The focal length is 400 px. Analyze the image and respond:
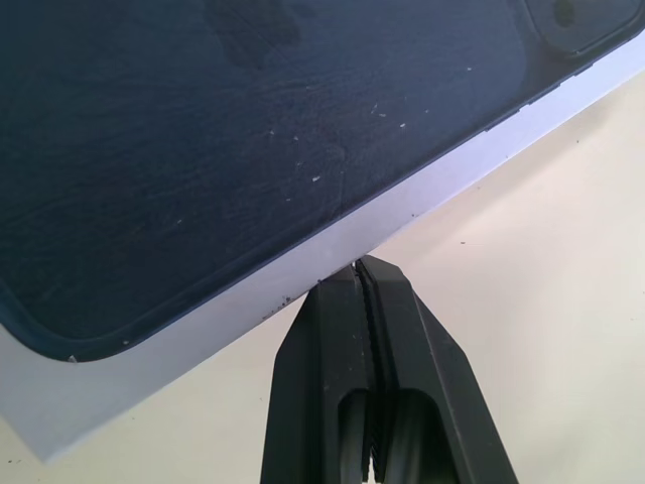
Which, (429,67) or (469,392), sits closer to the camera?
(469,392)

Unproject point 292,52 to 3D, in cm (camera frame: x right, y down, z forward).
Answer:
(-0.5, -4.2, 8.8)

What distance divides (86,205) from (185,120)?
0.085ft

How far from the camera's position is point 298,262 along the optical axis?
0.282 ft

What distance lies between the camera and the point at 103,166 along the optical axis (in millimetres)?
78

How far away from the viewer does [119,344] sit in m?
0.077

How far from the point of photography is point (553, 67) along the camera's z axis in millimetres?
107

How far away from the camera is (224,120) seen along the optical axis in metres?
0.084

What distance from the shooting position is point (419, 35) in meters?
0.096

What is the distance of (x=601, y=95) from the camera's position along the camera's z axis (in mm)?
110

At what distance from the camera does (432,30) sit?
0.097 metres

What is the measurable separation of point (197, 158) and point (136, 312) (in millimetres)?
33

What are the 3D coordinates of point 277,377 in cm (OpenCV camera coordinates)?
(-0.7, 2.2, 6.6)

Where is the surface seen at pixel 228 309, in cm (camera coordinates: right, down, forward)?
(-1.8, 1.4, 8.2)

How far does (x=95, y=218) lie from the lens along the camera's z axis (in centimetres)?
7.7

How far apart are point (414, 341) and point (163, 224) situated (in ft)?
0.175

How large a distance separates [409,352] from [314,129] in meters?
0.052

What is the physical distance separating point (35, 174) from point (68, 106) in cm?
1.5

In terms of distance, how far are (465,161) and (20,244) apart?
0.098m

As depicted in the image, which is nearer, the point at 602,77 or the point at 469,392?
the point at 469,392
